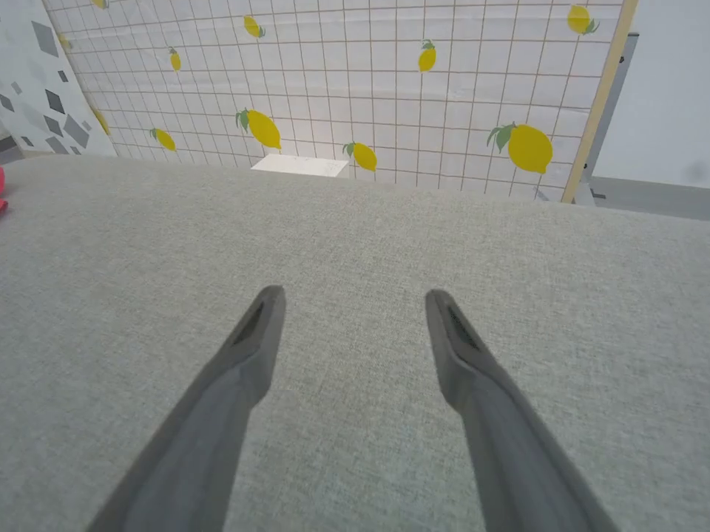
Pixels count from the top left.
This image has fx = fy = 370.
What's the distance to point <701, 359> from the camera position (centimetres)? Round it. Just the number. 15
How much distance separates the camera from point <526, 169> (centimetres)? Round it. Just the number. 72
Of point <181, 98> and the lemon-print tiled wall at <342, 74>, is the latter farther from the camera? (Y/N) N
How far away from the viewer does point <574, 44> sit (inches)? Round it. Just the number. 22
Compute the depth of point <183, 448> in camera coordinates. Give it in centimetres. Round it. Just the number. 6
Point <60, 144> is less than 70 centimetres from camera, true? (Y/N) N
